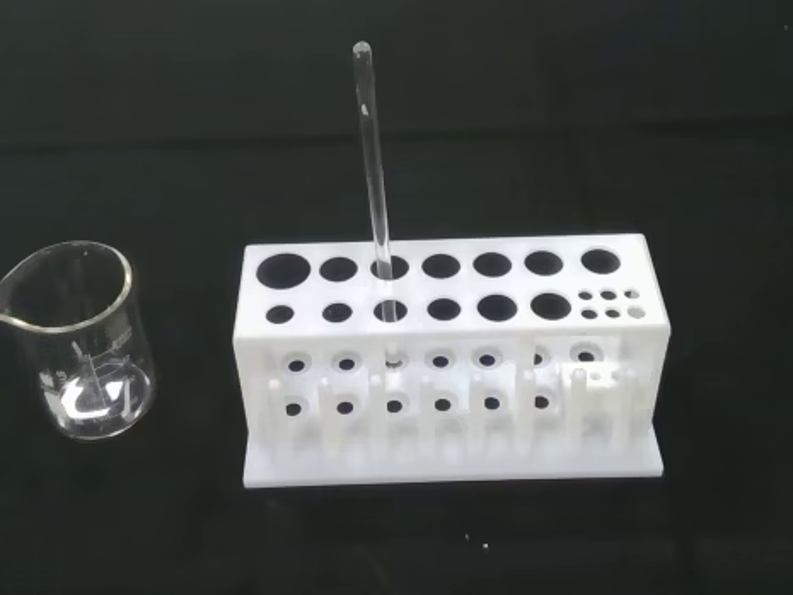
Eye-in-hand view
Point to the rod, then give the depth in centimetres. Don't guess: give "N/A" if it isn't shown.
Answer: 374,164, 50.8 cm
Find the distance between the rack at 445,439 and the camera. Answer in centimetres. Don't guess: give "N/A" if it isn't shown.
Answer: 58.6
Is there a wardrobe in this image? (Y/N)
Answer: N
